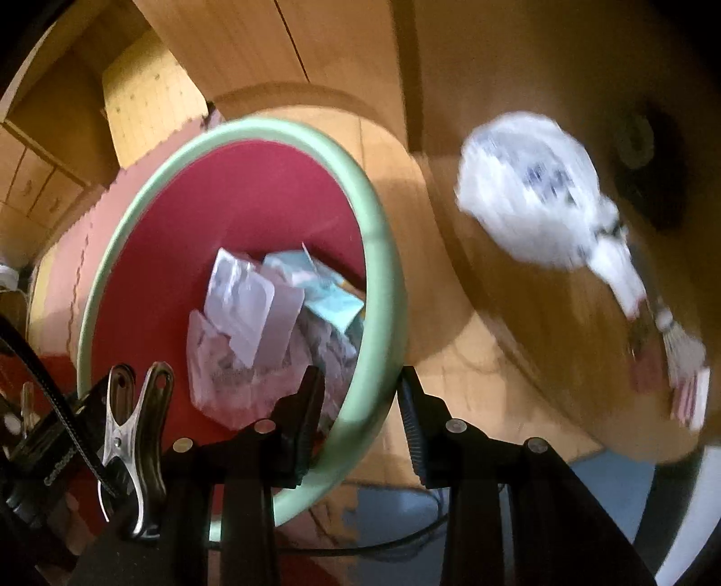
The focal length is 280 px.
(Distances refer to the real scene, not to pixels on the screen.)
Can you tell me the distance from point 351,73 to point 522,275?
0.314 m

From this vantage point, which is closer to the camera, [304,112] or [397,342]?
[397,342]

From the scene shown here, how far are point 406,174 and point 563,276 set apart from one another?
27.6cm

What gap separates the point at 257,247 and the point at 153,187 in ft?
0.367

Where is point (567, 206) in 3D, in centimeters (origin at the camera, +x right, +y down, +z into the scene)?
(18.2, -8.5, 18.6)

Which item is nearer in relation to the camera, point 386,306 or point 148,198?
point 386,306

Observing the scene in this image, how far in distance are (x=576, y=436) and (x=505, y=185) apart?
13.16 inches

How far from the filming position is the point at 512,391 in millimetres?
298

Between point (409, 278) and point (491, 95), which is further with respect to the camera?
point (409, 278)

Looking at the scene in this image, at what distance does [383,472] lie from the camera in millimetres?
309

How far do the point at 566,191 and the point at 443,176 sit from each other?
124 mm

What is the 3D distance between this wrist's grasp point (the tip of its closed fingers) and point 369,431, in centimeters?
3.2

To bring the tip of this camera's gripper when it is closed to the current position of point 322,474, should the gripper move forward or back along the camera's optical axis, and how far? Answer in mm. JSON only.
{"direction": "back", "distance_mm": 35}

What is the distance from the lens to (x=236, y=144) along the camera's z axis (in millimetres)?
165

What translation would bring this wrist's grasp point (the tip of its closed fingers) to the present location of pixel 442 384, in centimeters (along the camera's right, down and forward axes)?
(9.6, 6.4, 19.1)

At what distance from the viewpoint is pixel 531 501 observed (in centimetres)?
4.8

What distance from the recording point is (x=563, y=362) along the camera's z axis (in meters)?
0.197

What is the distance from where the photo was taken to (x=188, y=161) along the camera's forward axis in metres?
0.168

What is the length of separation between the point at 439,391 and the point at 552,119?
1.069 ft

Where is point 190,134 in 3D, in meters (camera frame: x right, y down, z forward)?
(-0.455, -0.443, 0.526)

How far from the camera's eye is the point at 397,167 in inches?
15.58

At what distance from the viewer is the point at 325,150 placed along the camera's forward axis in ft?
0.440

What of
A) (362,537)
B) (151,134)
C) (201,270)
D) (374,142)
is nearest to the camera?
(201,270)

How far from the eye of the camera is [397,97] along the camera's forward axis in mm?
208

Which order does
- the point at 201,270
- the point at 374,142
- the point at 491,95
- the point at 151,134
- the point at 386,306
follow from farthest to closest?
1. the point at 151,134
2. the point at 374,142
3. the point at 201,270
4. the point at 491,95
5. the point at 386,306

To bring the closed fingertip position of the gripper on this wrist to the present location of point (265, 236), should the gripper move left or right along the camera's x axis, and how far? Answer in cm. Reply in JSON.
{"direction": "left", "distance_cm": 8.3}

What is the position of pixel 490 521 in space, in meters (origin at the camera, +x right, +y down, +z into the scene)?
(0.028, 0.048, 0.042)
